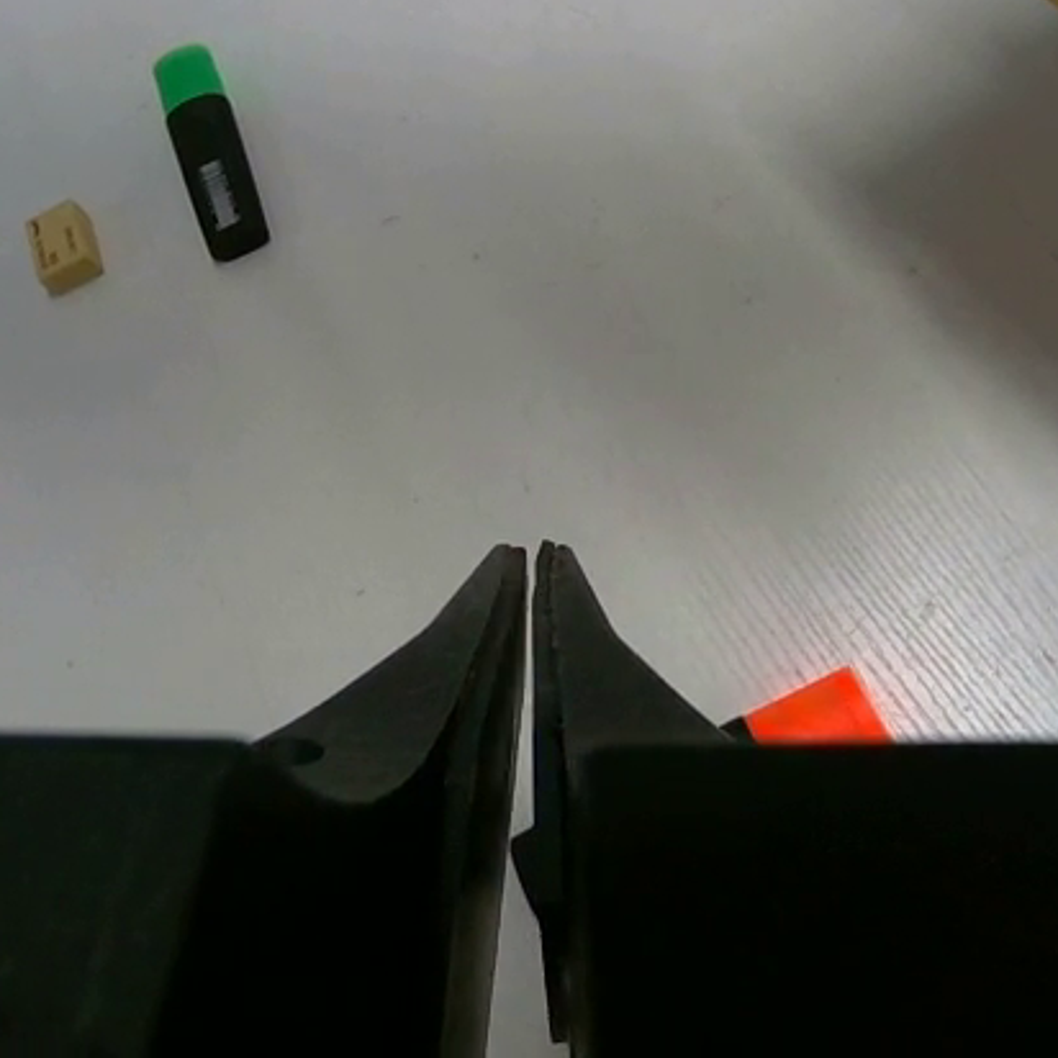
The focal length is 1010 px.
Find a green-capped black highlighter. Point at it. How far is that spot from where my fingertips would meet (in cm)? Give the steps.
Where the fingertips would meet: pixel (530, 569), depth ≈ 14.9 cm
Green-capped black highlighter: pixel (204, 132), depth ≈ 39.7 cm
Forward = object depth - fingertip depth = 39.7 - 14.9 = 24.8 cm
Right of the fingertips ≈ -14.0 cm
Down from the fingertips ≈ -14.5 cm
Total distance = sqrt(forward^2 + right^2 + down^2) = sqrt(24.8^2 + (-14.0)^2 + (-14.5)^2) = 32.0 cm
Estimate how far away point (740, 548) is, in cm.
30.2
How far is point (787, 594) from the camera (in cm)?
29.3
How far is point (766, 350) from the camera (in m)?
0.326
